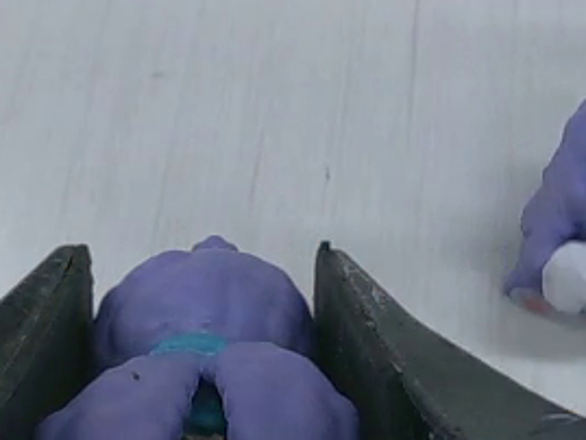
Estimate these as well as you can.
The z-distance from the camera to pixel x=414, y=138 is 208 mm.
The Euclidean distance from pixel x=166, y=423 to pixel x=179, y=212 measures 104 mm.
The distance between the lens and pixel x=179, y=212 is 204 mm.
